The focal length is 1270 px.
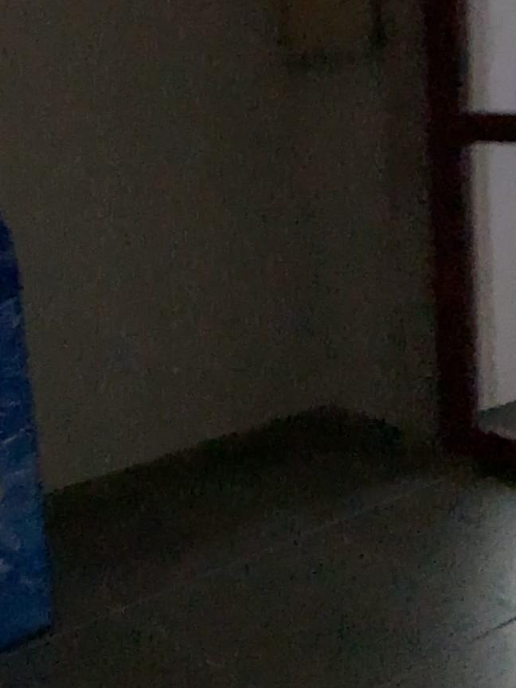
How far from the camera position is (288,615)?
3138 millimetres

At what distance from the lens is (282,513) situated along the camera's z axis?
3.75 m

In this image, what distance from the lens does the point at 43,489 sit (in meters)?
3.90

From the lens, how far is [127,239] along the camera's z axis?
3.91 meters

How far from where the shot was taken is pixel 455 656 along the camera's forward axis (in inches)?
114

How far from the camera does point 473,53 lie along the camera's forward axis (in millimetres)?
4126

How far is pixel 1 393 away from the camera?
9.57ft

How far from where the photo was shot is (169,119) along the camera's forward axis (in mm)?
3936

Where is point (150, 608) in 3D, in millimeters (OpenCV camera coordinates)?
(-270, 667, 3218)

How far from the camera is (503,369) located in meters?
4.54

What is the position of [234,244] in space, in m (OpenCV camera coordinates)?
(-0.08, -0.33, 4.18)

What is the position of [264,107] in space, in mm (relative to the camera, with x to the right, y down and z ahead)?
(21, -784, 4176)
